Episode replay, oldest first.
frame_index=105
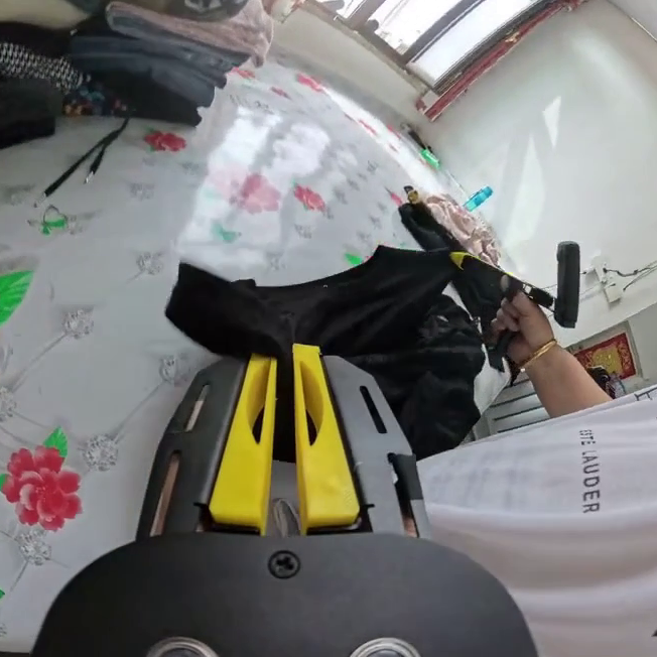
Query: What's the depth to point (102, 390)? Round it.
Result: 20 cm
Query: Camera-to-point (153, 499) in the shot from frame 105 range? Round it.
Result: 5 cm
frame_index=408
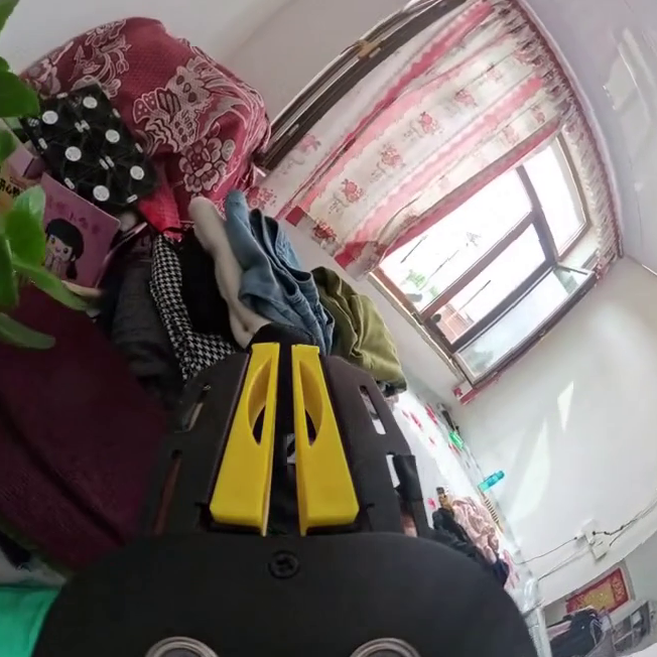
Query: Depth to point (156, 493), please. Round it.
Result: 5 cm
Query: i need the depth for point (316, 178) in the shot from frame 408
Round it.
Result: 141 cm
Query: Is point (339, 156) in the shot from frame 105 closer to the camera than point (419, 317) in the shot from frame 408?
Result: Yes
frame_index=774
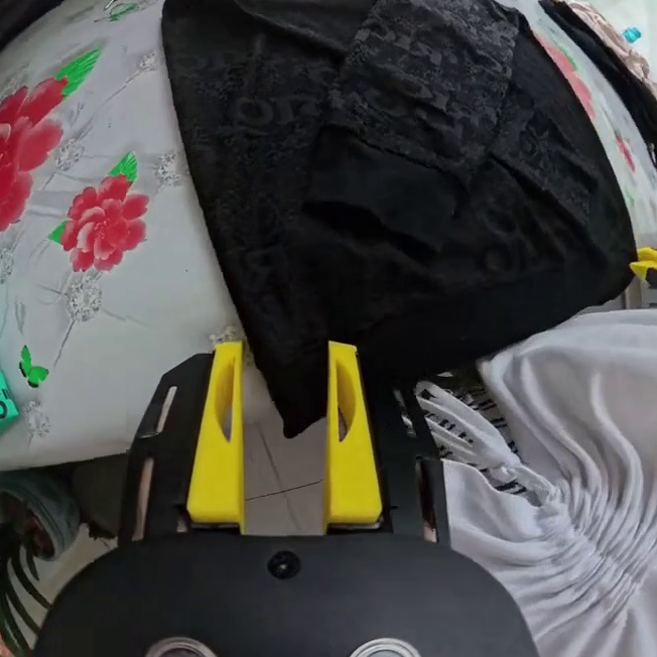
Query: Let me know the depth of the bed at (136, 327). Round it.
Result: 15 cm
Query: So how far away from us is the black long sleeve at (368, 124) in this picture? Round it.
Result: 18 cm
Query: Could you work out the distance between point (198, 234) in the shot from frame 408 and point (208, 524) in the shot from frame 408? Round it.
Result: 42 cm
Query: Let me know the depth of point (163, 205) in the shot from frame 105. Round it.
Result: 32 cm
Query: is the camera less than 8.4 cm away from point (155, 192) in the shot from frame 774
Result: No
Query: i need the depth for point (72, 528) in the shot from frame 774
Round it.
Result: 40 cm
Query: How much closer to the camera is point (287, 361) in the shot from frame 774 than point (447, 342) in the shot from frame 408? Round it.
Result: 232 cm
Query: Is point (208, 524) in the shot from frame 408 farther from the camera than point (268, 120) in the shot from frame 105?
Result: No
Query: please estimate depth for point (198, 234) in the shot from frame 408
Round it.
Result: 39 cm
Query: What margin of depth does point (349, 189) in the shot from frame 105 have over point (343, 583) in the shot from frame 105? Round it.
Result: 63 cm
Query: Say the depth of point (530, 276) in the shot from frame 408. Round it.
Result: 228 cm
